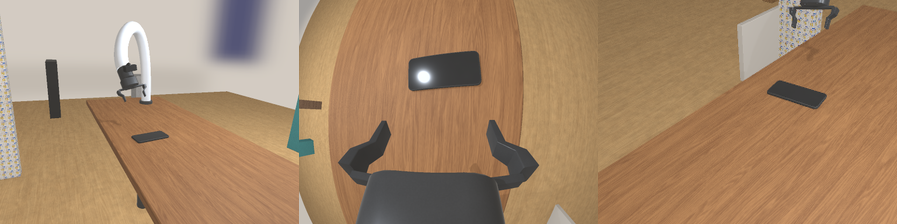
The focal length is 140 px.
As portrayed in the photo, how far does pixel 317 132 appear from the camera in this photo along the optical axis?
146.5 cm

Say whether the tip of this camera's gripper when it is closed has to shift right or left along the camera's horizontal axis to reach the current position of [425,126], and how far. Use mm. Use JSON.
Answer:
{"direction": "left", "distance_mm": 37}

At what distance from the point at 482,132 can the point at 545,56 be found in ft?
3.958

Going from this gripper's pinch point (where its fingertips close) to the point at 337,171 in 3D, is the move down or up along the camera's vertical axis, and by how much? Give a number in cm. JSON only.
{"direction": "down", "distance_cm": 18.8}

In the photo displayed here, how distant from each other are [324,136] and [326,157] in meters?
0.327

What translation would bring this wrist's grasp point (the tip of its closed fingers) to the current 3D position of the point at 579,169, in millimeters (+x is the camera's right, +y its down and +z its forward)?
(1341, 567, 744)

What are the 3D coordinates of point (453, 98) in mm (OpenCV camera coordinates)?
(10, -27, 269)

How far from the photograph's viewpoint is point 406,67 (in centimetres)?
28.9

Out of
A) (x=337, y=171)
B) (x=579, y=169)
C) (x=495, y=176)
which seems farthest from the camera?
(x=579, y=169)

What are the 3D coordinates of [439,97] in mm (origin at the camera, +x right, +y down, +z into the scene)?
(-19, -29, 274)

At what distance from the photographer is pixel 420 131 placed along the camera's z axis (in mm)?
280

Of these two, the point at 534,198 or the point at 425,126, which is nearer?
the point at 425,126

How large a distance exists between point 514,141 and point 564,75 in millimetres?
1224

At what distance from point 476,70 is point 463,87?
1.55 inches

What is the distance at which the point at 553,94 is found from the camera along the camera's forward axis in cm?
95.5

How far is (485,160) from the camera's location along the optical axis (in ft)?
0.838

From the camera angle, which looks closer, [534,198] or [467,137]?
[467,137]

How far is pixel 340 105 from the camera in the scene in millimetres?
328

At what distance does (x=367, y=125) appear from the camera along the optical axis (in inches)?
12.01

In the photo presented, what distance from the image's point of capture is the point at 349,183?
1.051ft

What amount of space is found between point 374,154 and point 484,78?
0.230 metres

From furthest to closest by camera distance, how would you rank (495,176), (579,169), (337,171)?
(579,169), (337,171), (495,176)

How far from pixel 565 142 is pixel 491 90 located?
4.001ft

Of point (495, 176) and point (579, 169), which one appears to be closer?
point (495, 176)

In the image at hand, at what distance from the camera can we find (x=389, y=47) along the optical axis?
0.300 m

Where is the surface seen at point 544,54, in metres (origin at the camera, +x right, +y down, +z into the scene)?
(0.870, -0.519, 0.969)

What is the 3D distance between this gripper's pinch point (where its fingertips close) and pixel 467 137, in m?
0.153
